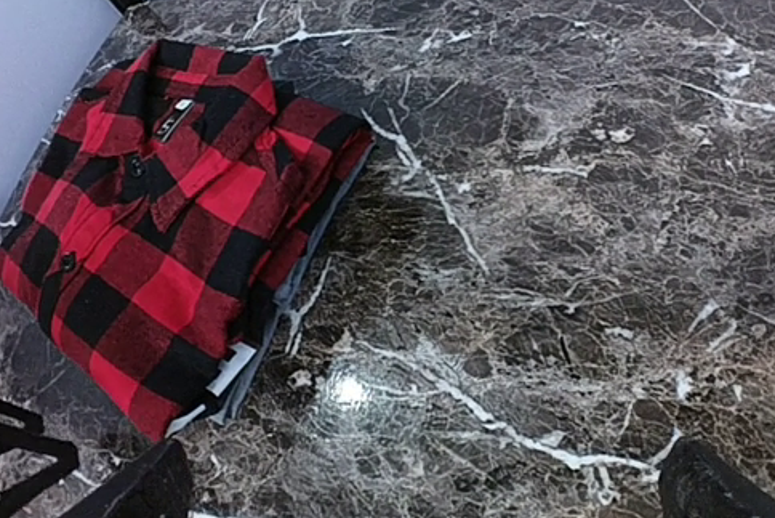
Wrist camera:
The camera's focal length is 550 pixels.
| remaining gripper advance to the white tag at pixel column 226, row 374 | 152 millimetres |
| required lateral move for the white tag at pixel column 226, row 374 | Left |
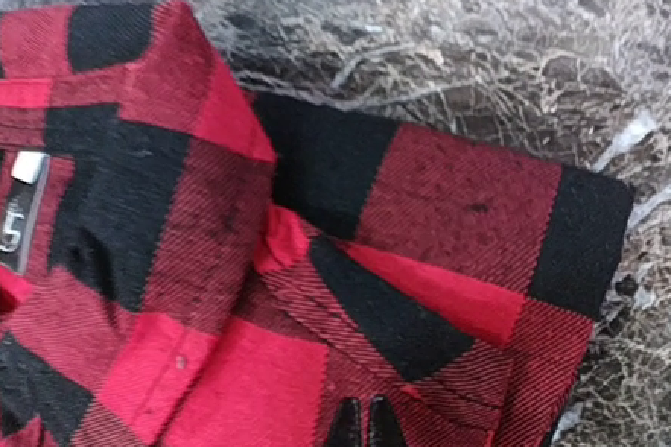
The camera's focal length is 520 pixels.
| remaining gripper advance to the flannel at pixel column 270, row 288 | 28 millimetres |
| required lateral move for the flannel at pixel column 270, row 288 | Left |
